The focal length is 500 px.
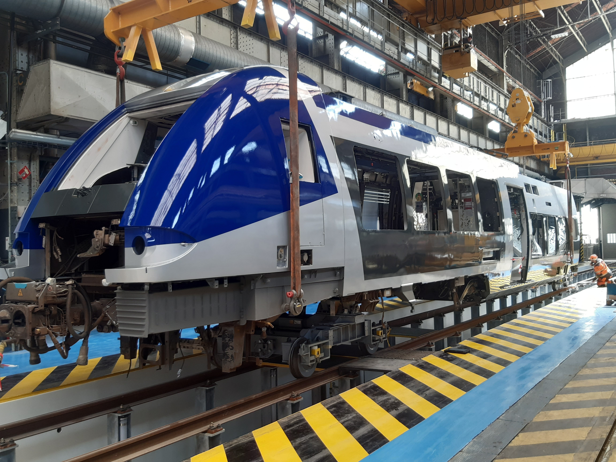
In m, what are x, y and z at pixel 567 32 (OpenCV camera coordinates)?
(16.19, -12.40, 31.00)

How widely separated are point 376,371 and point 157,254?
2985 millimetres

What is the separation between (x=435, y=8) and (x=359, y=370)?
11692 mm

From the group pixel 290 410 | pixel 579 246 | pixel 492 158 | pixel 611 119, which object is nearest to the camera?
pixel 290 410

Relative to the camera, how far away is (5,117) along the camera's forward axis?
9141 millimetres

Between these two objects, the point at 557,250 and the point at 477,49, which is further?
the point at 477,49

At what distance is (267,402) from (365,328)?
1.72m

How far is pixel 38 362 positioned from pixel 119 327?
1149 mm

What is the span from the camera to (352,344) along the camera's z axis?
6500 mm

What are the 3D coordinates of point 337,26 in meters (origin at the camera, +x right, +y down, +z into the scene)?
(0.82, -5.75, 13.95)

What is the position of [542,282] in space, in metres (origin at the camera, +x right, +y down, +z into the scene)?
(6.40, 1.42, 13.57)

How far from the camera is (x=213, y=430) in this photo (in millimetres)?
3965

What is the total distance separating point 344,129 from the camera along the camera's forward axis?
5266mm

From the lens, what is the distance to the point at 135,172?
4926mm

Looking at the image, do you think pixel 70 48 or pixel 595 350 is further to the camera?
pixel 70 48

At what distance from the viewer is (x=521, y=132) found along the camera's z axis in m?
13.8

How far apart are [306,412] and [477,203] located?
17.3 ft

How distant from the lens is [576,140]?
126 feet

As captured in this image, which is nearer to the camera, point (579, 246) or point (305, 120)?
point (305, 120)

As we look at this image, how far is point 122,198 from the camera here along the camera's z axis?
13.5 feet

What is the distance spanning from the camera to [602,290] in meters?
13.0

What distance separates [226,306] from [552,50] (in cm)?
3828

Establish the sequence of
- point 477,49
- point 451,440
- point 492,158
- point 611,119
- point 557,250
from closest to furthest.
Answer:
1. point 451,440
2. point 492,158
3. point 557,250
4. point 477,49
5. point 611,119
